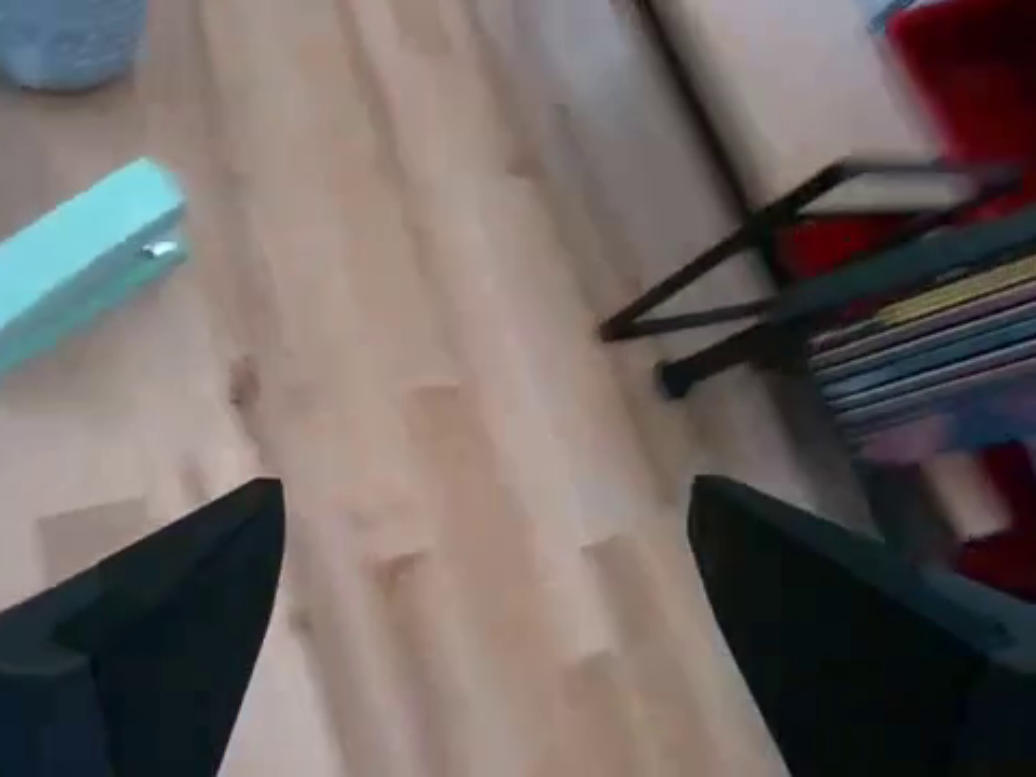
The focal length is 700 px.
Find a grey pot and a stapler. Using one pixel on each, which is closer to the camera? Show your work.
Grey pot: at (59, 44), depth ≈ 32.3 cm
Stapler: at (83, 257), depth ≈ 28.7 cm
Compare the depths: 28.7 < 32.3
Answer: stapler
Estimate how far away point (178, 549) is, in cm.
7.7
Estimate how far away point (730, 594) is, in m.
0.095
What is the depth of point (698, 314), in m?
0.519
